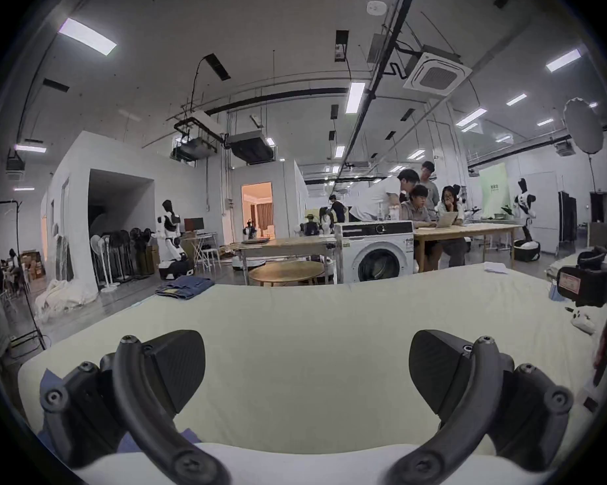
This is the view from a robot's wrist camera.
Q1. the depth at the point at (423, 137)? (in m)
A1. It's 5.637 m away.

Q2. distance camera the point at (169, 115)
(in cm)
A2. It's about 397.3 cm away.

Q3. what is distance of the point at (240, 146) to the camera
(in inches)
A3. The camera is 188.8 in from the point at (240, 146).

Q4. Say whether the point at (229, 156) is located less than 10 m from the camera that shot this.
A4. Yes.

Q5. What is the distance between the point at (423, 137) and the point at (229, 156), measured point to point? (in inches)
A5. Close to 293.9 in.

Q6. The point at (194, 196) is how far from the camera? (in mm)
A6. I'd say 5205 mm.

